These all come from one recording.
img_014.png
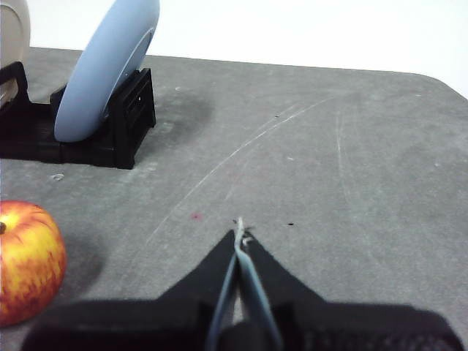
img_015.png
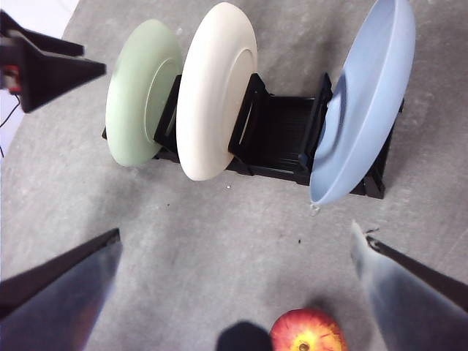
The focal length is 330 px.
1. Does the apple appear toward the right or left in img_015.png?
right
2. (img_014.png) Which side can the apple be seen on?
left
